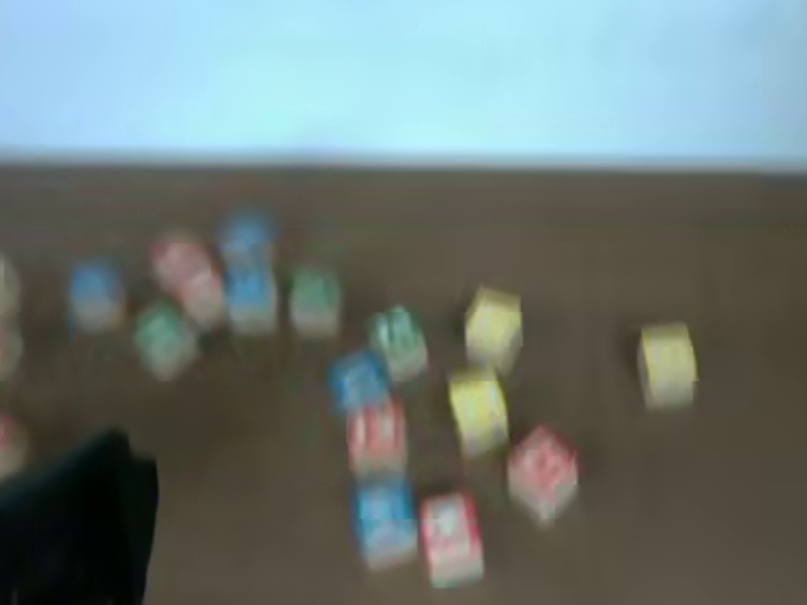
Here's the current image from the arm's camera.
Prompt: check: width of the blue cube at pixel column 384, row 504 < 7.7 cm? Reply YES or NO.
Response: YES.

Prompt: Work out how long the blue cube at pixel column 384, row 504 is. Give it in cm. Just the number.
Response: 4.9

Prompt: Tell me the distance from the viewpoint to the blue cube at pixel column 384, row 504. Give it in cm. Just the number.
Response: 39.0

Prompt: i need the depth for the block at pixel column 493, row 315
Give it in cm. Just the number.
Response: 47.0

